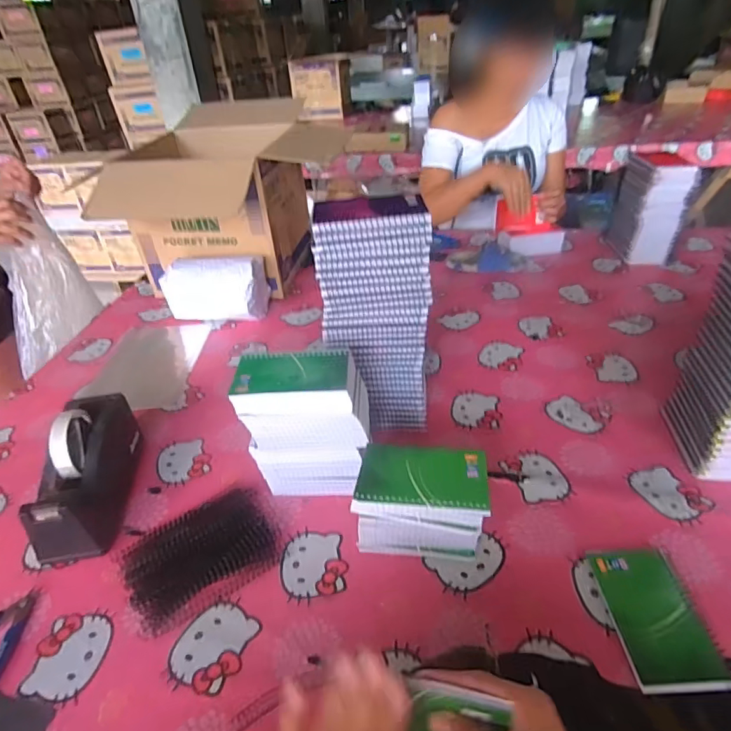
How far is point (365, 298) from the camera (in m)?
0.605
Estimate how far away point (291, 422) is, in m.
0.560
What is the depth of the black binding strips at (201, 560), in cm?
54.9
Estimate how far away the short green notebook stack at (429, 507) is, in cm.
53.2
